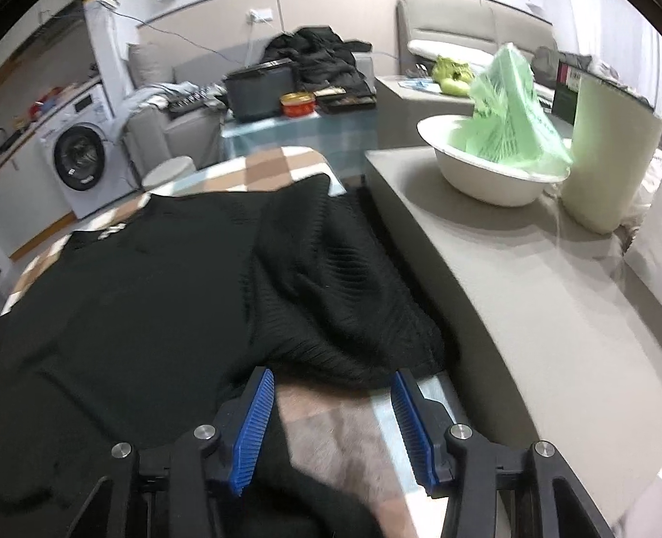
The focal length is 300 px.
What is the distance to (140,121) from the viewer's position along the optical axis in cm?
124.5

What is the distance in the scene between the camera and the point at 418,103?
521 mm

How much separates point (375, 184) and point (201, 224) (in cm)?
18.0

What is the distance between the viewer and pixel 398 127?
0.605 m

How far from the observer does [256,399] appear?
0.088 m

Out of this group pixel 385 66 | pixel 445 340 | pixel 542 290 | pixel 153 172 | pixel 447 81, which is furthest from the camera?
pixel 385 66

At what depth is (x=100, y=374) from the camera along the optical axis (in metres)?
0.165

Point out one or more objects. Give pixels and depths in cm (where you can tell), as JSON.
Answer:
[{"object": "grey counter", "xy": [534, 308], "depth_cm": 12.9}, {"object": "white bowl", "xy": [486, 174], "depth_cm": 17.4}, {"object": "pale container", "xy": [611, 150]}]

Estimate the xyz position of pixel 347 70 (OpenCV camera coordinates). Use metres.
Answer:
(0.081, -0.979, 1.206)

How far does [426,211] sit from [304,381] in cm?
13.6

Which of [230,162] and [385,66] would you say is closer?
[230,162]

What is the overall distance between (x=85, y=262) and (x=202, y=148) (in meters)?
1.431

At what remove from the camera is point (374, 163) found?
24.9 centimetres

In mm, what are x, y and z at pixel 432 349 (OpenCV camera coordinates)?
(59, 46, 160)

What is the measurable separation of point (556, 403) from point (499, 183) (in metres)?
0.144

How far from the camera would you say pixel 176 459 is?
0.055 m

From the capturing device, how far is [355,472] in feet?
0.401

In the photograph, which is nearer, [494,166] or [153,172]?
[494,166]
